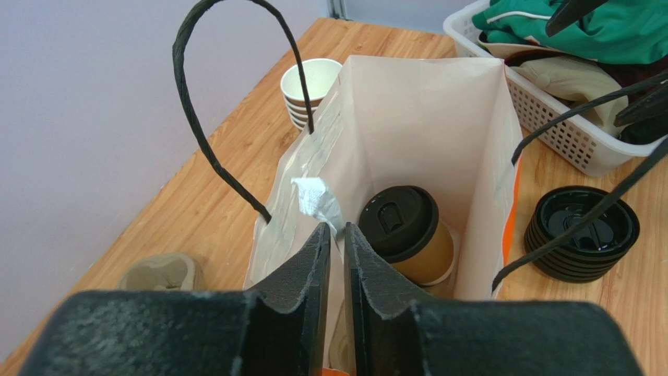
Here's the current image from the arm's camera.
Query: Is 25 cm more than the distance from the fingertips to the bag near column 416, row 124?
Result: yes
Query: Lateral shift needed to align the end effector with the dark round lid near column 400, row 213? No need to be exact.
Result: right: 6 cm
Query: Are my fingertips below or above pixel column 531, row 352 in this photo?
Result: above
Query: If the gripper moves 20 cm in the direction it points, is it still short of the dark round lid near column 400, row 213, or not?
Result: no
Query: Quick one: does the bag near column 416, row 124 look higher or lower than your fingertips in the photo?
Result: higher
